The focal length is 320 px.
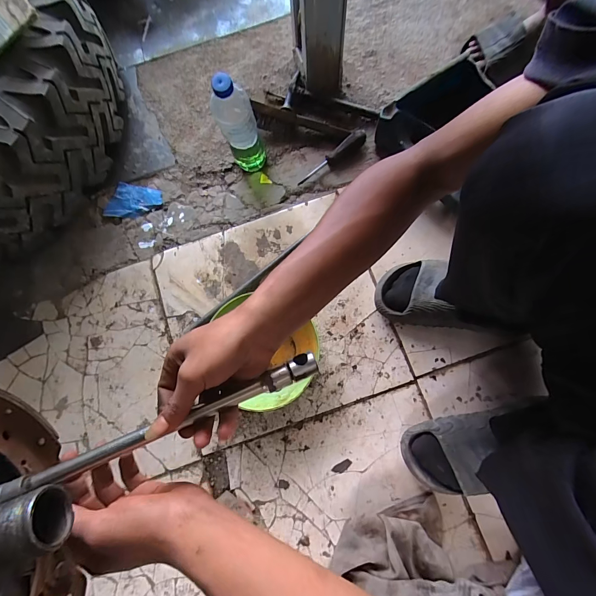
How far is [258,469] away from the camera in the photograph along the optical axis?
574 mm

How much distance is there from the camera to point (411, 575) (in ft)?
1.566

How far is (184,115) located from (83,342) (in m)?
0.540

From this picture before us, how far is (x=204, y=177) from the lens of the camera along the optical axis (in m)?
0.713

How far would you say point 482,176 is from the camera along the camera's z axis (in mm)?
217

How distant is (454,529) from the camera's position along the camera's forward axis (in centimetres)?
53.1

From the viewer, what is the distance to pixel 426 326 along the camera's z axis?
1.926 ft

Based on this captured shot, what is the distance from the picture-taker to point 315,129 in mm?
687

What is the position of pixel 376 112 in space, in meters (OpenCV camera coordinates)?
(0.165, -0.389, 0.681)

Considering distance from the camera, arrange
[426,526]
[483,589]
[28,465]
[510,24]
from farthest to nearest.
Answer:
[510,24]
[426,526]
[483,589]
[28,465]

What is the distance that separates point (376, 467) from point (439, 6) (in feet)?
2.998

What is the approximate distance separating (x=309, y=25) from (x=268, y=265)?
409 mm

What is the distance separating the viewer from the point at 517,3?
2.153 ft

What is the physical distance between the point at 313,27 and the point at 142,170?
1.451ft

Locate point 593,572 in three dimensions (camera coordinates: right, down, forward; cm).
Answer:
(16.3, 15.2, 17.9)

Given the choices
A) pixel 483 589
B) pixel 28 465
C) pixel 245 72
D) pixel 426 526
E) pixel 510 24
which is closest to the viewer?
pixel 28 465

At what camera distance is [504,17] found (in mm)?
663

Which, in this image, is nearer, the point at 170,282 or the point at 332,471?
the point at 332,471

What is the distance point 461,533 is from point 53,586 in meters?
0.555

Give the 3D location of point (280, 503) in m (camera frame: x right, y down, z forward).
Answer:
(-0.031, 0.357, 0.563)

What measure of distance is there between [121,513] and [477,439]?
470 millimetres

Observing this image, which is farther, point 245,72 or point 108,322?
point 245,72

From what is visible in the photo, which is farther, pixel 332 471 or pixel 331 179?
pixel 331 179
